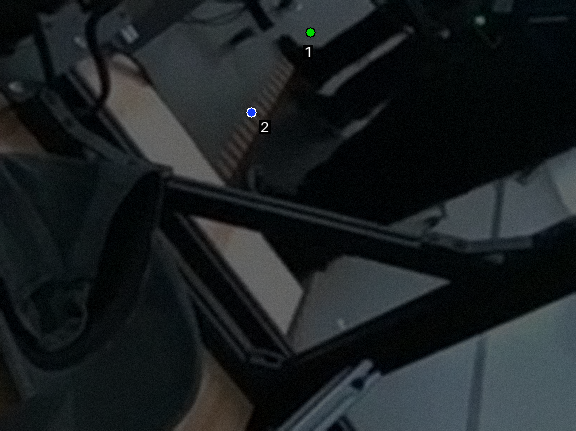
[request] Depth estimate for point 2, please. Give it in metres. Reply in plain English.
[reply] Roughly 2.89 metres.
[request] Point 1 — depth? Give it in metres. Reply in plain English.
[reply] The camera is 3.45 metres from point 1.
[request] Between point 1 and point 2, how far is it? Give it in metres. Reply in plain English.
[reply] 0.69 metres
